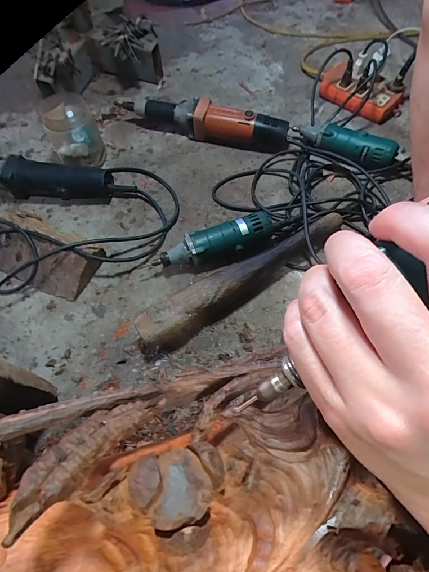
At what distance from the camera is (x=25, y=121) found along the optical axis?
77.4cm

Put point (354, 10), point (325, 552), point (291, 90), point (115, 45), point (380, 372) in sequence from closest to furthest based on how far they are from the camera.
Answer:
point (380, 372) → point (325, 552) → point (115, 45) → point (291, 90) → point (354, 10)

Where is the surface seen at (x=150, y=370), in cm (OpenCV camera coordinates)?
(-9.5, 12.5, 47.5)

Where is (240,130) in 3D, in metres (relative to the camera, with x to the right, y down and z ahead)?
(0.054, -0.329, 0.679)

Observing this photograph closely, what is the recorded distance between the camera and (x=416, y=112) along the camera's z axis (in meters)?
0.317

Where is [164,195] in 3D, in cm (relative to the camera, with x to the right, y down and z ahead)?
(-10.0, -18.2, 64.4)

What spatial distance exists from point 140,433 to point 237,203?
0.436 m

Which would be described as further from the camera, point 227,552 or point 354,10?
point 354,10

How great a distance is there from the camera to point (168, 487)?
144 mm

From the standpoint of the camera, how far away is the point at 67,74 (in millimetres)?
724

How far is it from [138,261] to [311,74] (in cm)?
66.2

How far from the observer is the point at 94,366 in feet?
1.586

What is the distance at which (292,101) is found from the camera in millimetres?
775

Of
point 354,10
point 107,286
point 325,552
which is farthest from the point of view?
point 354,10

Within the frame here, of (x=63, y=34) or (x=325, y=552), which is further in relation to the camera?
(x=63, y=34)

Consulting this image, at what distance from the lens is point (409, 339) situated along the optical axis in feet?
0.331

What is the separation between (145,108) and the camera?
713 millimetres

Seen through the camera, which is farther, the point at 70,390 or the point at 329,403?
the point at 70,390

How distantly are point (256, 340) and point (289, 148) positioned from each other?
16.87 inches

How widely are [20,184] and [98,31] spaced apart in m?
0.437

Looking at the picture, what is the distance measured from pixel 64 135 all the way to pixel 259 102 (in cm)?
45.9

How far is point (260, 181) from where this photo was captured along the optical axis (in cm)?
65.6

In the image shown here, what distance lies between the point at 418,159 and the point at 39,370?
22.30 inches
